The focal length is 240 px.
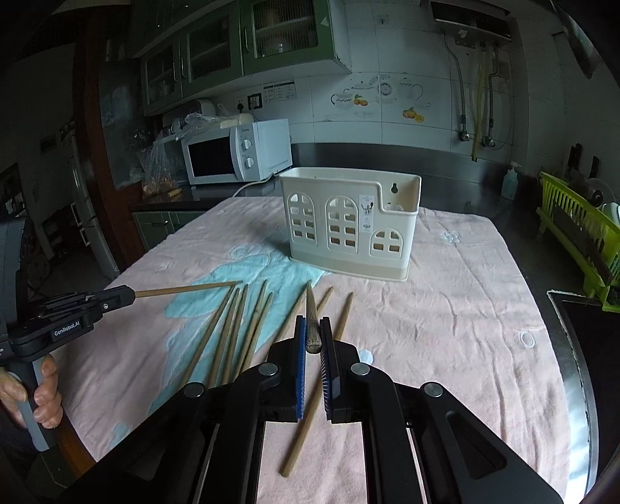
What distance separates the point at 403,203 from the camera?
316mm

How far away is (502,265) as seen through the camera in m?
0.334

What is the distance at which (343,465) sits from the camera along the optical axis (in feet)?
0.473

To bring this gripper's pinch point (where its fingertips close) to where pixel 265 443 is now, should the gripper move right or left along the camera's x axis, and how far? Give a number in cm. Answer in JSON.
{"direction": "left", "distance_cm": 4.0}

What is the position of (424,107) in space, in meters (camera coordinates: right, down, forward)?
(0.510, -0.693, 0.801)

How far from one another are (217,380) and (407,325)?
0.226 metres

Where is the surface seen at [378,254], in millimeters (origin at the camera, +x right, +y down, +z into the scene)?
(95, -14, 321)

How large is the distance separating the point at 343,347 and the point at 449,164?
1.124m

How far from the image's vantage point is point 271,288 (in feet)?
1.125

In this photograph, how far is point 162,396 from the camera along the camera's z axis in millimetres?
199

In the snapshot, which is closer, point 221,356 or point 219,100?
point 221,356

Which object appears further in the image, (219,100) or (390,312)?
(219,100)

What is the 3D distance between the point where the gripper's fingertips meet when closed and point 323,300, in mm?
183

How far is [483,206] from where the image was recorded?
0.623 m

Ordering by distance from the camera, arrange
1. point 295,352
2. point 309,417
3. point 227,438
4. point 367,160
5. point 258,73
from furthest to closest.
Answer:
point 367,160 → point 258,73 → point 309,417 → point 295,352 → point 227,438

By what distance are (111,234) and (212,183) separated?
708 mm

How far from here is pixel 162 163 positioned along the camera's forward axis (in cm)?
102.3

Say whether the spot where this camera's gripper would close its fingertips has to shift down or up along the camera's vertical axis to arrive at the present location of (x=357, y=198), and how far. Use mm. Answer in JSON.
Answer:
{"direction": "up", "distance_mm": 118}

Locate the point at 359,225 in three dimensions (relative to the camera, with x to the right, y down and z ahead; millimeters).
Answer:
(67, -51, 307)

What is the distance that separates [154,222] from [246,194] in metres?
0.609

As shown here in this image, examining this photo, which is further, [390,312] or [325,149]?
[325,149]

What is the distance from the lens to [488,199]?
0.688 m

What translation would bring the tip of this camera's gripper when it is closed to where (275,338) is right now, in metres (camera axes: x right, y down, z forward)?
(-0.040, 0.051, 0.140)

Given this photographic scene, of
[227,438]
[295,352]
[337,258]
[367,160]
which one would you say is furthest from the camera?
[367,160]

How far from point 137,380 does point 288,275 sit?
26.8 cm

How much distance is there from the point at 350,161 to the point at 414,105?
0.424 meters

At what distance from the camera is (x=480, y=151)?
792 mm
